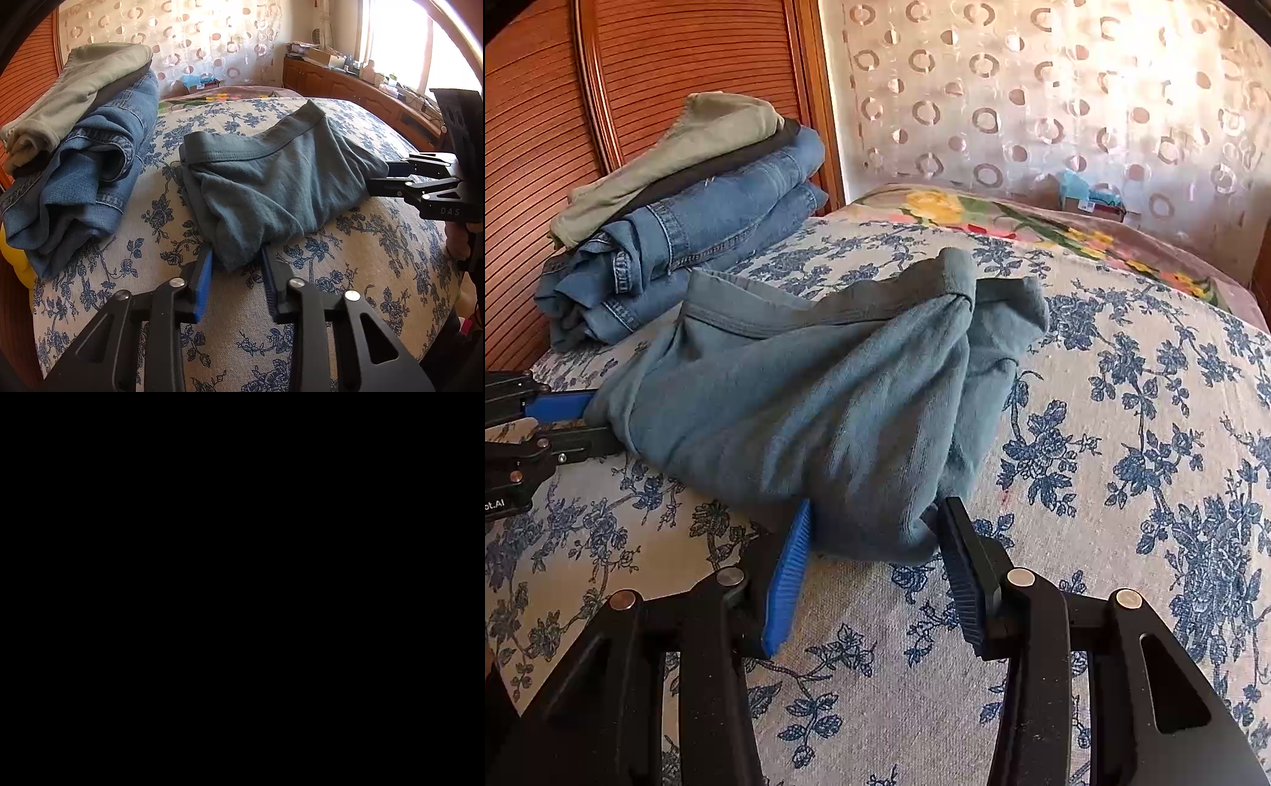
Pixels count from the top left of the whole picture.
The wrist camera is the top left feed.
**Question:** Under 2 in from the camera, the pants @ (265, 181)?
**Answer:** No

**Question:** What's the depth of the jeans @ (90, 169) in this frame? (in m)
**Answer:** 0.105 m

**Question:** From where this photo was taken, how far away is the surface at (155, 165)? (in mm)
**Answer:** 203 mm

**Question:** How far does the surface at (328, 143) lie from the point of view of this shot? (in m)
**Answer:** 0.169 m

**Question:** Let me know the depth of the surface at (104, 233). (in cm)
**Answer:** 12.4 cm

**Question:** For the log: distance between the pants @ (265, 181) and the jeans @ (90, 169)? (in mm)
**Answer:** 137 mm

